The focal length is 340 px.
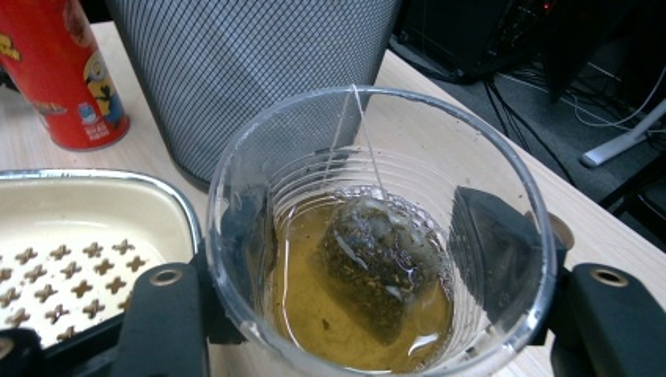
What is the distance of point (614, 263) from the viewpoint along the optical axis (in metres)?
0.315

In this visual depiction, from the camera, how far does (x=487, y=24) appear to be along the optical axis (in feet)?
4.849

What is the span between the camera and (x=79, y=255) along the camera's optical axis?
0.149 meters

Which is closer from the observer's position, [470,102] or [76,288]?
[76,288]

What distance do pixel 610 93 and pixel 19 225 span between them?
2296mm

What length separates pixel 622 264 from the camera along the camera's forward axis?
1.035 ft

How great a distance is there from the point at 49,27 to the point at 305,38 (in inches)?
7.52

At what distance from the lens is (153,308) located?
0.197 ft

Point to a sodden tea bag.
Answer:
(377, 264)

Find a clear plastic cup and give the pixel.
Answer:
[377, 236]

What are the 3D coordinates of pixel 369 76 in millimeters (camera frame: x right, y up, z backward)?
(28, 83, -252)

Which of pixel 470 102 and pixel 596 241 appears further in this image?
pixel 470 102

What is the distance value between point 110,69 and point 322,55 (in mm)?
335

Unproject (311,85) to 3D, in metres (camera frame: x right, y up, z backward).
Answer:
(-0.013, 0.066, -0.220)

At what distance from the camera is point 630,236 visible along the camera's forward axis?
34.0cm

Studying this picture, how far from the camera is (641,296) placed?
0.204 feet

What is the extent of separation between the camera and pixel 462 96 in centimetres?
162.2

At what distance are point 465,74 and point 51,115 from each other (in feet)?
5.630

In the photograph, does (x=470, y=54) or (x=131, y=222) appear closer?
(x=131, y=222)
